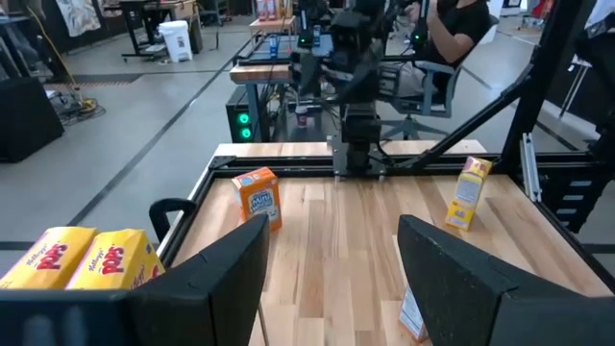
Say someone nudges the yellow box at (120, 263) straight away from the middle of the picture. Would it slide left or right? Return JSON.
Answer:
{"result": "left"}
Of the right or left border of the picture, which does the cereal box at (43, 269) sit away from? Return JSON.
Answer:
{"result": "right"}
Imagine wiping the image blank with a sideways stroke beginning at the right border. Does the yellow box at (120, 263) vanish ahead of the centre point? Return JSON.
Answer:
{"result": "no"}
